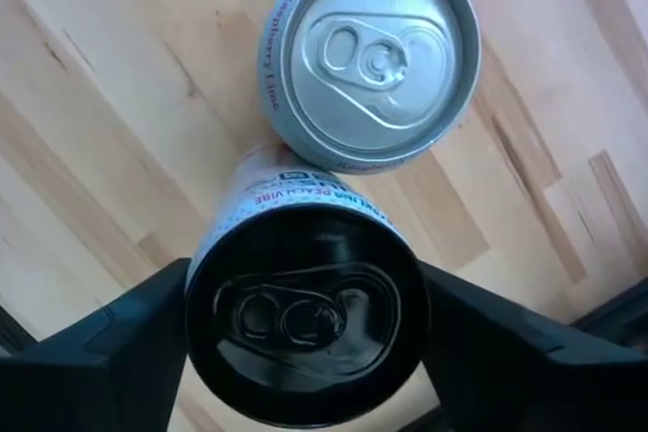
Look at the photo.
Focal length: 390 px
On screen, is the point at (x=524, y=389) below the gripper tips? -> yes
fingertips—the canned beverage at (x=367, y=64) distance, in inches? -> 2.4 in
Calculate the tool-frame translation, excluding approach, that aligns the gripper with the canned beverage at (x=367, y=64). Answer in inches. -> 0.6 in right, then 2.2 in up
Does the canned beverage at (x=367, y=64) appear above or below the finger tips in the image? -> above
